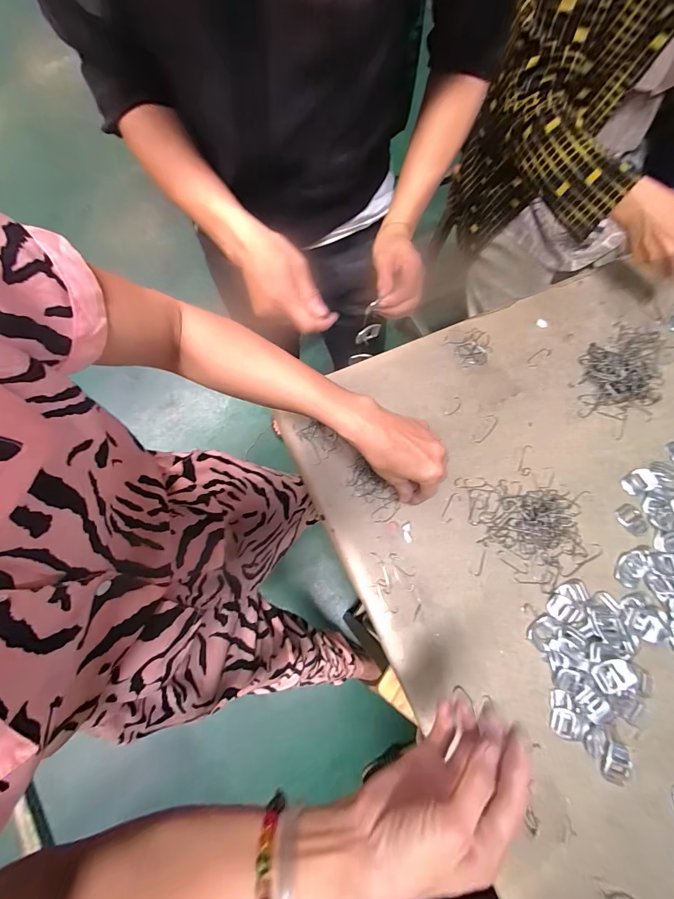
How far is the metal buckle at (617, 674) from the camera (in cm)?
36.8
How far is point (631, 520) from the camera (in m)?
0.438
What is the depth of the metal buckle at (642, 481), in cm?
45.4
